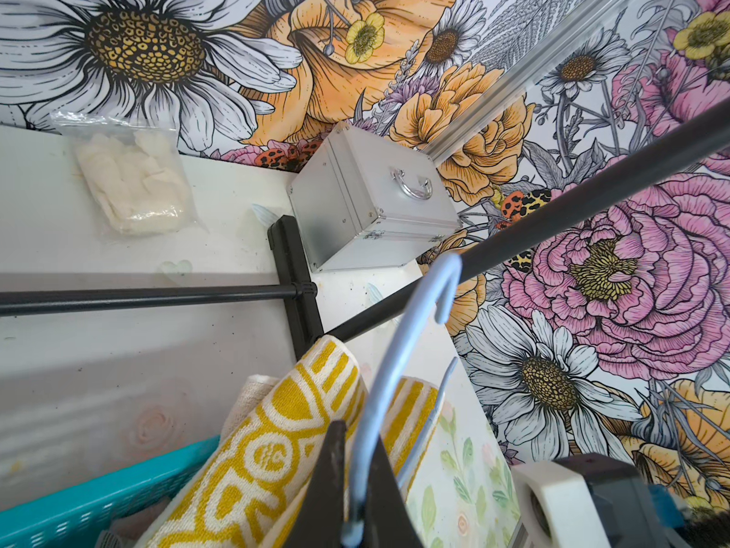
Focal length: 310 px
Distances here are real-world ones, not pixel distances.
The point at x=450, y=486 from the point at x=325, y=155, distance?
0.533m.
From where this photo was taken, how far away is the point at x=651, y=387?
0.526m.
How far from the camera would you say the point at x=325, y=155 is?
0.469m.
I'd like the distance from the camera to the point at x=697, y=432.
0.496m.
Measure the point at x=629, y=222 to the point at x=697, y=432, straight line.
0.318m.
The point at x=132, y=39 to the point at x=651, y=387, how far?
0.843m.
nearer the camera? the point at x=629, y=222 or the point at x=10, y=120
The point at x=10, y=120.
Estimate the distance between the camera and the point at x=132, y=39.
0.298m.
